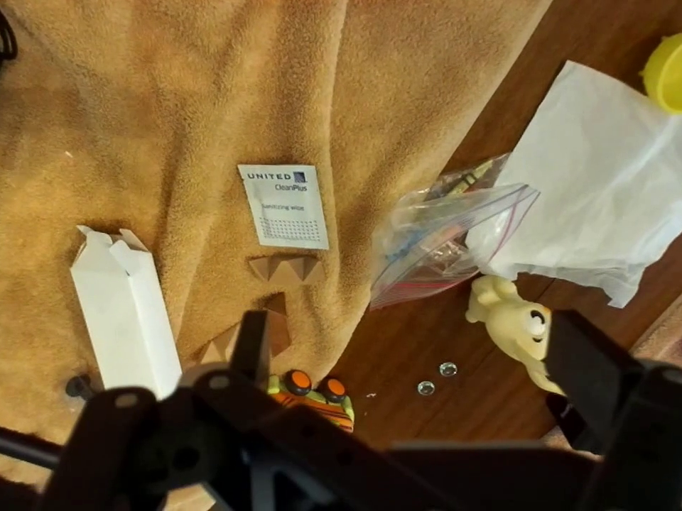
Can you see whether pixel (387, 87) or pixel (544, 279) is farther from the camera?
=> Pixel (544, 279).
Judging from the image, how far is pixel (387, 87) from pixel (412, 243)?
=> 11.8 centimetres.
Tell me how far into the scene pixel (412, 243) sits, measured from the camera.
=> 40.8 centimetres.
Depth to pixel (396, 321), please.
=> 52.4 centimetres.
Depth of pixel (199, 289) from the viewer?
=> 46.1 centimetres.
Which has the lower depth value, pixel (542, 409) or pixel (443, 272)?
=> Pixel (443, 272).
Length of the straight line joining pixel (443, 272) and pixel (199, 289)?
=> 21.3 centimetres.
